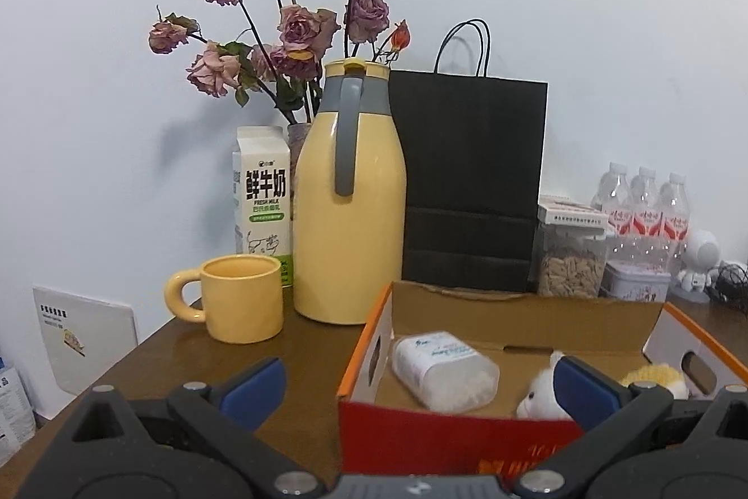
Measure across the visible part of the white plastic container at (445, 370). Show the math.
Physical size ≈ 9.9 cm
Opposite edges: (395, 343), (489, 403)
Size in the image = √((489 − 395)² + (403 − 343)²) = 112 px
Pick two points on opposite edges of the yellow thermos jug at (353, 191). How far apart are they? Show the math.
Physical size ≈ 13.1 cm
Opposite edges: (295, 189), (405, 193)
Size in the image = √((405 − 295)² + (193 − 189)²) = 110 px
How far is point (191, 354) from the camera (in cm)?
38.7
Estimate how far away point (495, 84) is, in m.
0.557
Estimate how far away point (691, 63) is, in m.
0.620
